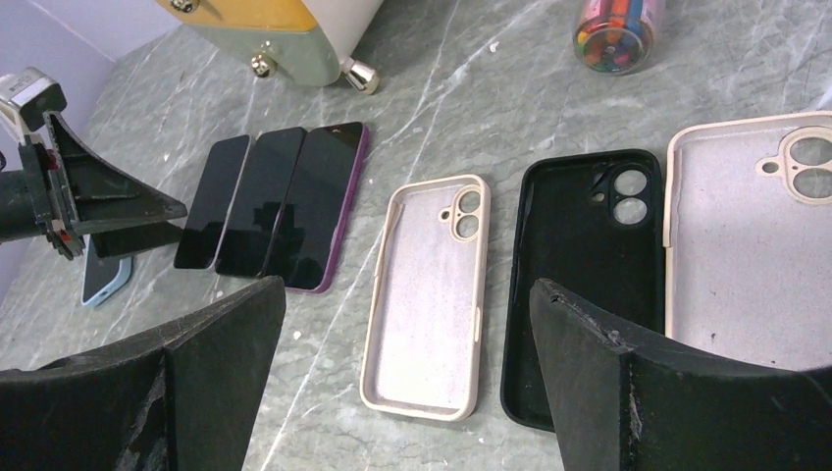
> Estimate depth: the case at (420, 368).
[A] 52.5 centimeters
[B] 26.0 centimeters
B
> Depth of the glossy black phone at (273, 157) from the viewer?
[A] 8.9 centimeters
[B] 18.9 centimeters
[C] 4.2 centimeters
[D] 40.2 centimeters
D
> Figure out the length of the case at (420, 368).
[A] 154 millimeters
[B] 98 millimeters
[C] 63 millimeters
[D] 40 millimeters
A
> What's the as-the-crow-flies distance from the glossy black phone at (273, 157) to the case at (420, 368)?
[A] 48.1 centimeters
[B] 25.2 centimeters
B
